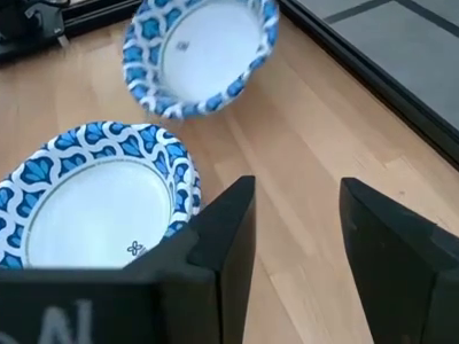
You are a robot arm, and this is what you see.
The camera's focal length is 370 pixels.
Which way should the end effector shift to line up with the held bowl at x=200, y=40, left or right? I'm going with left.
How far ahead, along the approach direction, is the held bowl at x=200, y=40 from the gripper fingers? Roughly 34.1 cm ahead of the tips.
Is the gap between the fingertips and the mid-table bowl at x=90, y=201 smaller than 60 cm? Yes.
